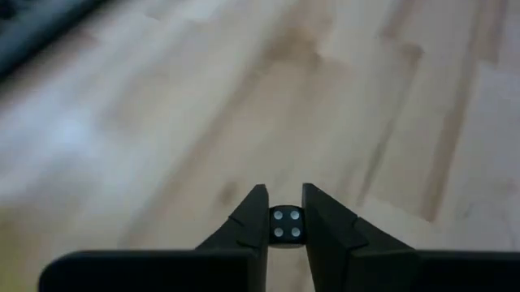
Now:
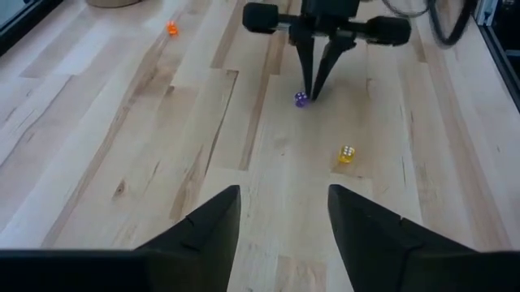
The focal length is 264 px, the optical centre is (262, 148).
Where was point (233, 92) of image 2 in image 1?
[413, 78]
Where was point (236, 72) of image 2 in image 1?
[419, 51]
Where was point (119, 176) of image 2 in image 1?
[229, 172]
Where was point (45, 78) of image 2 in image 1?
[165, 21]
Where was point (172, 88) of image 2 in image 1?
[319, 58]
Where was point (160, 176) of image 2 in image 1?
[288, 188]
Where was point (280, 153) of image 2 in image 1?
[504, 206]
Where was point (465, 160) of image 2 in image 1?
out of view
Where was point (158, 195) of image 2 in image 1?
hidden
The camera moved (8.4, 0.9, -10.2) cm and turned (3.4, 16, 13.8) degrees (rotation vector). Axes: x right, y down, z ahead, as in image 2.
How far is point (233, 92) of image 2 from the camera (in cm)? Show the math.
Match in image 1: (413, 78)
Lens distortion: small
Without the rotation = (413, 78) rotated by (-3.4, -16, -13.8) degrees = (310, 79)
Parallax in x = 310 - 233 = 77 px
Pixels from centre = 310 - 262 = 48 px
Depth = (focal length * move right - pixels from centre * move ahead) / parallax = (264 * 8.4 - 48 * (-10.2)) / 77 = (2217.6 - (-489.6)) / 77 = 2707.2 / 77 = 35.2 cm
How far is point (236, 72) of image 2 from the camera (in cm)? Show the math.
Match in image 1: (419, 51)
Lens distortion: small
Without the rotation = (419, 51) rotated by (-3.4, -16, -13.8) degrees = (308, 55)
Parallax in x = 308 - 236 = 72 px
Pixels from centre = 308 - 262 = 46 px
Depth = (focal length * move right - pixels from centre * move ahead) / parallax = (264 * 8.4 - 46 * (-10.2)) / 72 = (2217.6 - (-469.2)) / 72 = 2686.8 / 72 = 37.3 cm
